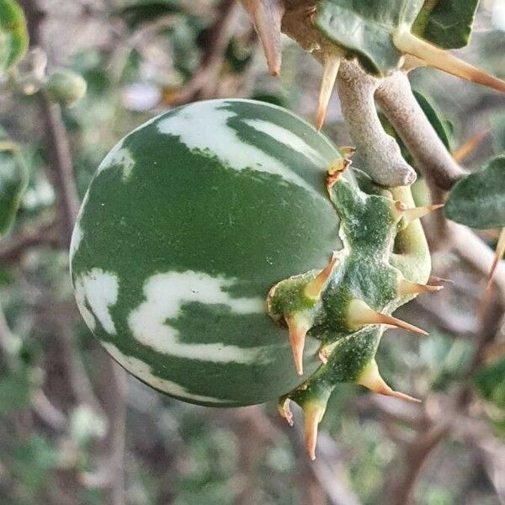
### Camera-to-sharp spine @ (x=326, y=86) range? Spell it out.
one hundred ten millimetres

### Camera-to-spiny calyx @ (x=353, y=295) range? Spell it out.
one hundred fourteen millimetres

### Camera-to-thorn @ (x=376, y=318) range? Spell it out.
one hundred thirteen millimetres

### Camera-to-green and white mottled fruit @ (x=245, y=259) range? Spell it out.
one hundred fifteen millimetres

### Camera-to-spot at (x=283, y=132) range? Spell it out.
one hundred twenty-one millimetres

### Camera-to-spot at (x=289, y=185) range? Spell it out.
one hundred seventeen millimetres

